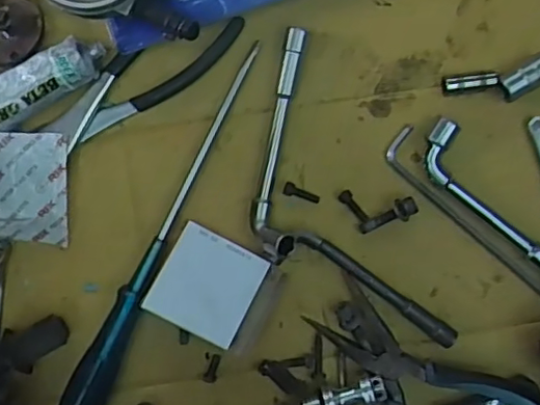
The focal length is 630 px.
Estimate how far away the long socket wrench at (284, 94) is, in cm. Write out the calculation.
Opposite edges: (290, 26), (277, 263)
Real size parallel to the image plane ≈ 16.1 cm
Apparent size = √((290 − 277)² + (263 − 26)²) = 237 px
Depth = focal length × real size ÷ apparent size = 630 × 16.1 ÷ 237 = 42.8 cm
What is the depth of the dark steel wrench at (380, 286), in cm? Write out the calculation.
Opposite edges: (297, 232), (454, 342)
Real size parallel to the image plane ≈ 13.6 cm
Apparent size = √((454 − 297)² + (342 − 232)²) = 192 px
Depth = focal length × real size ÷ apparent size = 630 × 13.6 ÷ 192 = 44.6 cm
